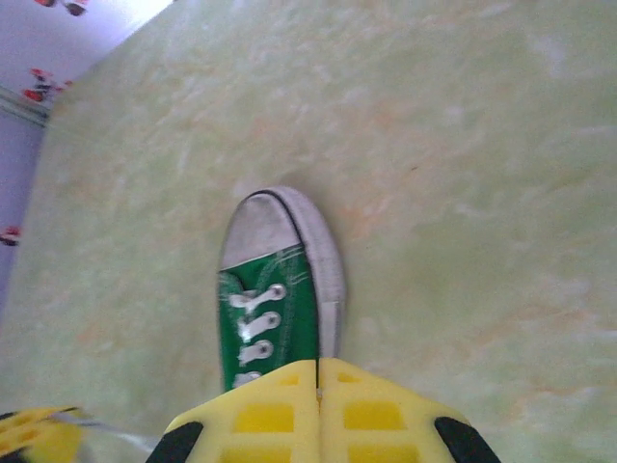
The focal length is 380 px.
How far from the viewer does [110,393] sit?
13.81 inches

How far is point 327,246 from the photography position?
0.234 meters

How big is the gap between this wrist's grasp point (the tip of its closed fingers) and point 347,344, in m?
0.141

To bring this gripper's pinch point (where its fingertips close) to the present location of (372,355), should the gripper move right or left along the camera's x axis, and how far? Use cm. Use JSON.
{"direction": "right", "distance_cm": 3.4}

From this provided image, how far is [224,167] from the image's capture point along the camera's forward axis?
13.39 inches

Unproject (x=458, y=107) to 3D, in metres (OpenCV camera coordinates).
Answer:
(0.090, -0.076, 0.228)

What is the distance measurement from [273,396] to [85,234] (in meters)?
0.475

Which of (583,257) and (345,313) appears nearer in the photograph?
(583,257)

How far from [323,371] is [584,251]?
157 mm

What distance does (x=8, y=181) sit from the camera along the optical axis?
65.3 cm

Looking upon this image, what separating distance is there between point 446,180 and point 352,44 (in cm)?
14.3

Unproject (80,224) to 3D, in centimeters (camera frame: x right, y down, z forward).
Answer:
(-29.5, -1.0, 47.6)

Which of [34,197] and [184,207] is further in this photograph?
[34,197]

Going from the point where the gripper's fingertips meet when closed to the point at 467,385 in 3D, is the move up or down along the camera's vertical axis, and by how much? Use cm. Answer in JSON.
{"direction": "down", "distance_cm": 4.0}

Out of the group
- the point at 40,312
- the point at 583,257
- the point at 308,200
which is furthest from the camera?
the point at 40,312

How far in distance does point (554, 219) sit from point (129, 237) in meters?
0.383

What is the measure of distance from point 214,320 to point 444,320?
179 millimetres

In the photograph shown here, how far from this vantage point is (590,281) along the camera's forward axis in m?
0.170

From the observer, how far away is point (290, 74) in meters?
0.321

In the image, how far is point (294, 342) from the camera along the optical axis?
21.0 cm

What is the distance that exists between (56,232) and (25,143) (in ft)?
0.957

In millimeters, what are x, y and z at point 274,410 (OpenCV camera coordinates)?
(-7, 34, 71)

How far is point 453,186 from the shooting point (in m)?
0.217

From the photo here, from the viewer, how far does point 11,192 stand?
0.653 meters

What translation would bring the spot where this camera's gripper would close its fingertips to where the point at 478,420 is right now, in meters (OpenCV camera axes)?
(0.080, 0.055, 0.088)

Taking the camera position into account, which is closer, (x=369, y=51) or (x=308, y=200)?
(x=308, y=200)

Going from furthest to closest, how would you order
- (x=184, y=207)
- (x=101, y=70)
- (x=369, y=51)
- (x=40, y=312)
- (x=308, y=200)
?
(x=101, y=70), (x=40, y=312), (x=184, y=207), (x=369, y=51), (x=308, y=200)
